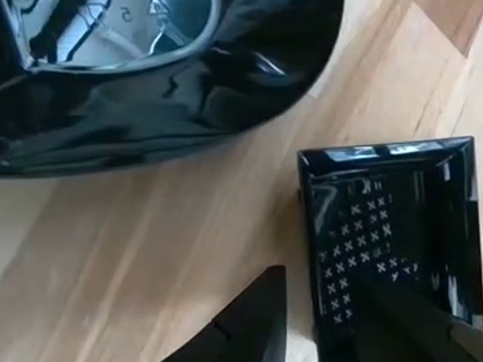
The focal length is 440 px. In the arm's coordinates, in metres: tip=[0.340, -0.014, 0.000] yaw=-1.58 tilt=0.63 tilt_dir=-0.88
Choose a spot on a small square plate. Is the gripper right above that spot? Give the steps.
Small square plate: pixel (396, 221)
Where the gripper would land: (319, 279)
Gap right in the picture ≈ 0.027 m
Gap up in the picture ≈ 0.015 m
Picture right, in the arm's axes = (cos(yaw), sin(yaw)) = (cos(-1.58), sin(-1.58)) = (-0.009, -1.000)
Picture up, in the arm's axes = (-sin(yaw), cos(yaw)) = (1.000, -0.009)
Move = gap right * picture right + gap up * picture up = 0.027 * (-0.009, -1.000) + 0.015 * (1.000, -0.009) = (0.015, -0.027) m
Target = tip + move = (0.340, -0.014) + (0.015, -0.027) = (0.355, -0.041) m
Distance to move = sqrt(0.015^2 + (-0.027)^2) = 0.031 m
Lined up (within 0.02 m)? 0.031 >= 0.02, so no
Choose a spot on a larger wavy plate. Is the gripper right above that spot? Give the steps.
Larger wavy plate: pixel (113, 58)
Where the gripper would land: (319, 279)
Gap right in the picture ≈ -0.049 m
Gap up in the picture ≈ 0.050 m
Picture right, in the arm's axes = (cos(yaw), sin(yaw)) = (cos(-1.58), sin(-1.58)) = (-0.009, -1.000)
Picture up, in the arm's axes = (-sin(yaw), cos(yaw)) = (1.000, -0.009)
Move = gap right * picture right + gap up * picture up = -0.049 * (-0.009, -1.000) + 0.050 * (1.000, -0.009) = (0.050, 0.049) m
Target = tip + move = (0.340, -0.014) + (0.050, 0.049) = (0.390, 0.035) m
Distance to move = sqrt(0.050^2 + 0.049^2) = 0.070 m
Lined up (within 0.02 m)? 0.070 >= 0.02, so no
